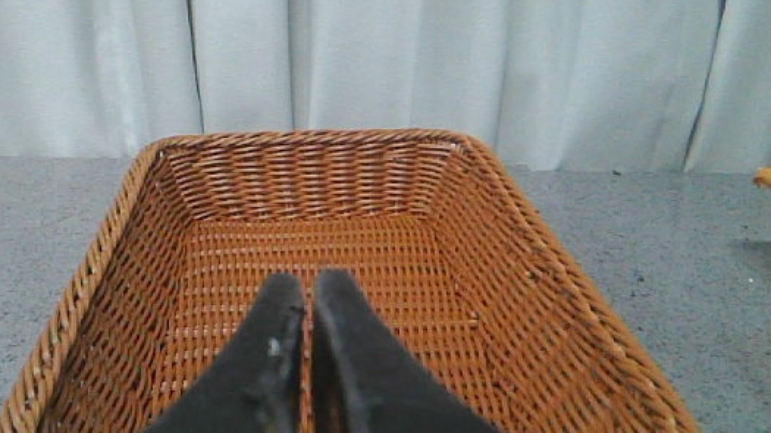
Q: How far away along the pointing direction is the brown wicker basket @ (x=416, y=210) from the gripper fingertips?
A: approximately 37.5 centimeters
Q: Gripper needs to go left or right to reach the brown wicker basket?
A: right
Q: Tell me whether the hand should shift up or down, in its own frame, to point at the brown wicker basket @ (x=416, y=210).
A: down
